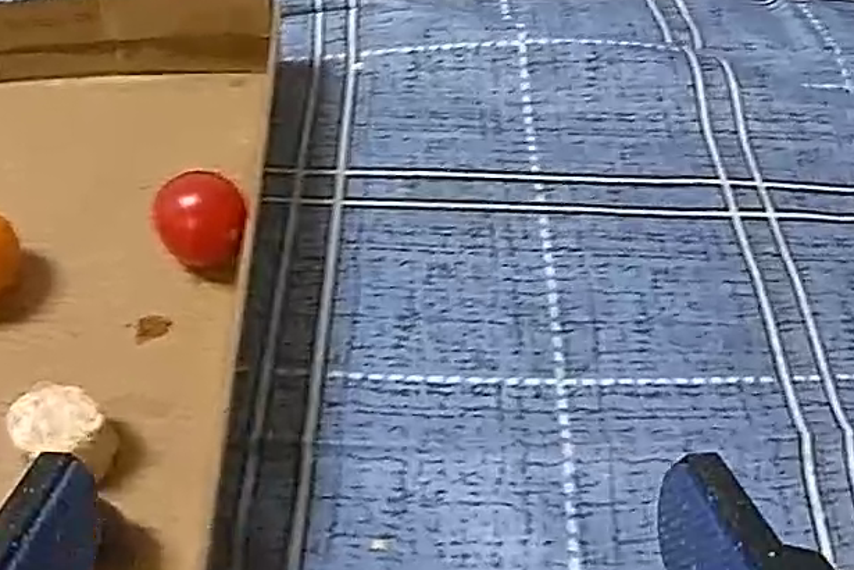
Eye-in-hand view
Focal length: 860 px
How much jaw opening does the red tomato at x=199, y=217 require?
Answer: 3.2 centimeters.
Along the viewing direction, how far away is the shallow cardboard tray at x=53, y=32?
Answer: 33.5 centimeters.
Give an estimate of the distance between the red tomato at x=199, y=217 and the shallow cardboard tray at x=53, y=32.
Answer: 14.0 centimeters.
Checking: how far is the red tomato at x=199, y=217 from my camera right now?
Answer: 25.5 centimeters.
